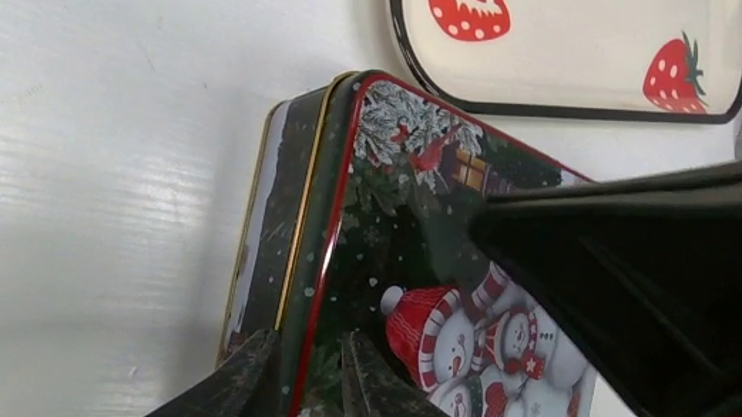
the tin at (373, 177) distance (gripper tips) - 6.3 cm
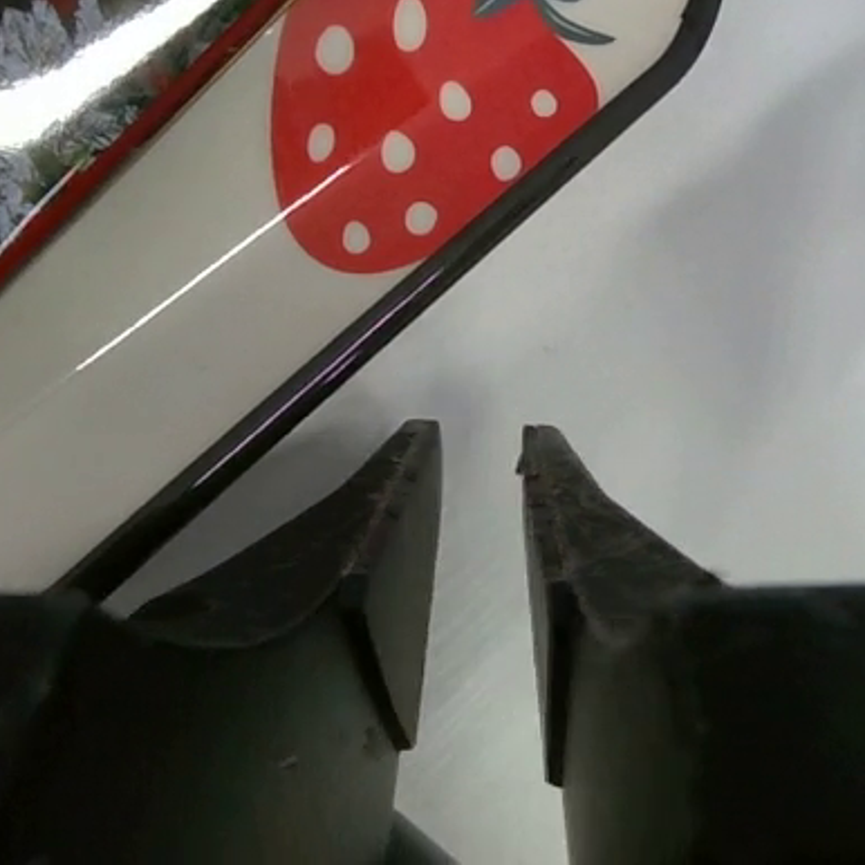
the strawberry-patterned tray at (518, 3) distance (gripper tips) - 8.3 cm
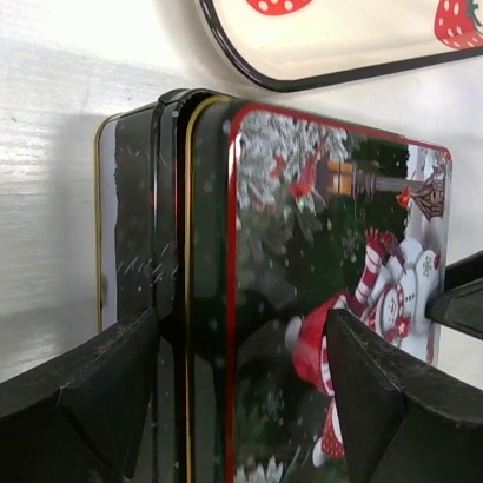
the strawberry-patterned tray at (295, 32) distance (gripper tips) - 16.6 cm
